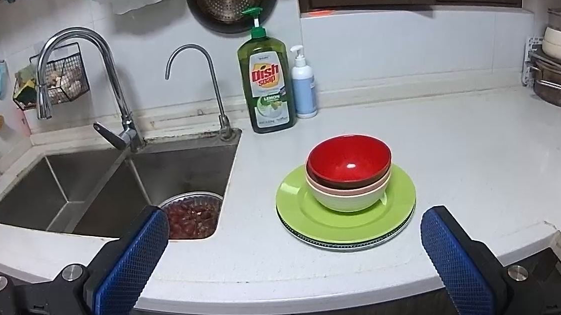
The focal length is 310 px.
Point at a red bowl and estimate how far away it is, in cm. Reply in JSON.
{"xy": [343, 160], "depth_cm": 47.8}
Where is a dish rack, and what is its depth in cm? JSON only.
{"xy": [66, 77], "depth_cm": 70.5}
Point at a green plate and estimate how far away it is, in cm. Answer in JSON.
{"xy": [299, 210], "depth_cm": 44.6}
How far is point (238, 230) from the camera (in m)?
0.447
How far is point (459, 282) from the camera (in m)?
0.075
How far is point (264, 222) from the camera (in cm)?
45.8
